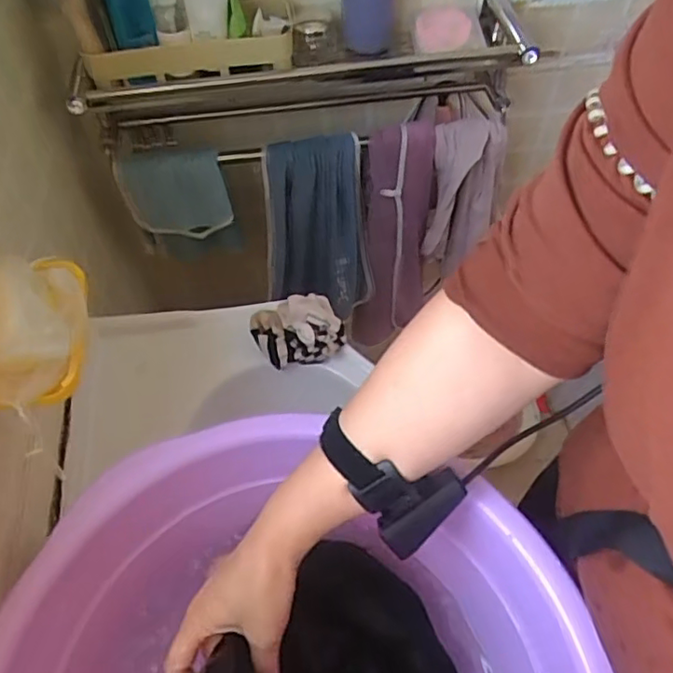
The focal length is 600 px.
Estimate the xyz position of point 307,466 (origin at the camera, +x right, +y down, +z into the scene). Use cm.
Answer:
(-2.1, 9.1, 43.4)

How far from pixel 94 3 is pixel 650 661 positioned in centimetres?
78.5

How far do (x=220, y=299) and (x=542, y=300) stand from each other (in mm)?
804

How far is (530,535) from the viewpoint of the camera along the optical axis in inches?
17.63

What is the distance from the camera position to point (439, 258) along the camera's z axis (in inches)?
40.46

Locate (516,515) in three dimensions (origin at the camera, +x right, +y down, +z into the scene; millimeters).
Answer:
(132, 129, 455)

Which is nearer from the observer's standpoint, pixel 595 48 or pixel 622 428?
pixel 622 428

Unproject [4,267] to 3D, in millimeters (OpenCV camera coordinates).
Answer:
(-278, -58, 498)

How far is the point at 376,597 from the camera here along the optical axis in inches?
21.16

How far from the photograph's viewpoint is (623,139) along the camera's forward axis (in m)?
0.27

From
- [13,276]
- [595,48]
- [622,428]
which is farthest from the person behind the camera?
[595,48]

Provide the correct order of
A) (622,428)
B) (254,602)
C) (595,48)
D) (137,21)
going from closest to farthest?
(622,428) < (254,602) < (137,21) < (595,48)

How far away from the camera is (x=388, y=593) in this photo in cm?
54.2

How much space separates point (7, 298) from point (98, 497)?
0.578 feet

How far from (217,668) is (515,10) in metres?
0.84

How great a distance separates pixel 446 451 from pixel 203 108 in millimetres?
595

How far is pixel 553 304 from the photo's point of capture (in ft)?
1.09

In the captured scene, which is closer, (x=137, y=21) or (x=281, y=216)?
(x=137, y=21)

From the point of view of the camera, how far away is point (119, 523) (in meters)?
0.49

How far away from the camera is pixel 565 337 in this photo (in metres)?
0.34

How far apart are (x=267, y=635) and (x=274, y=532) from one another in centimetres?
7.1

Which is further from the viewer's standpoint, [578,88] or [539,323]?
[578,88]

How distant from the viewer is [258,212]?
92.7cm
